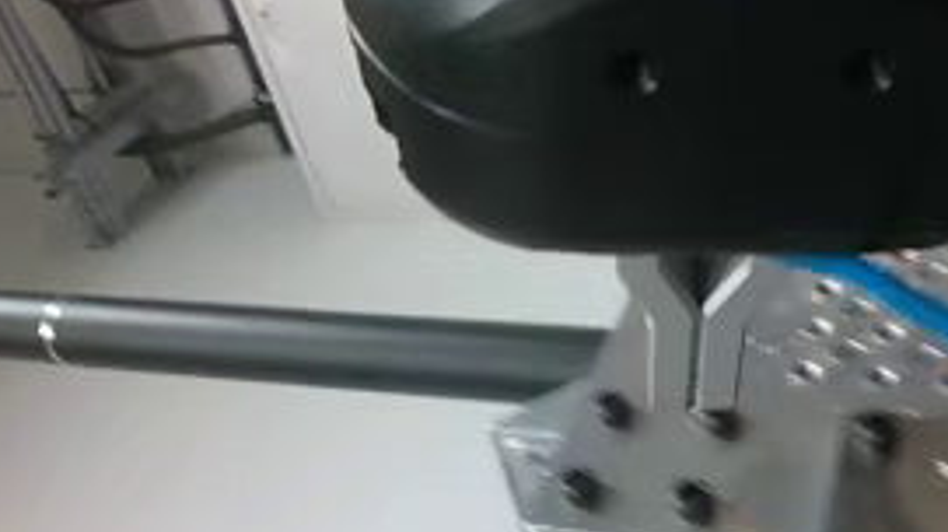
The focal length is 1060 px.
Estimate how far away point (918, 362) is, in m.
0.292
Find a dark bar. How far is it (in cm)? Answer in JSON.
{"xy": [435, 358], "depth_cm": 38.4}
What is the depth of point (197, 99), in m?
2.024
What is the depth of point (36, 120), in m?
1.809
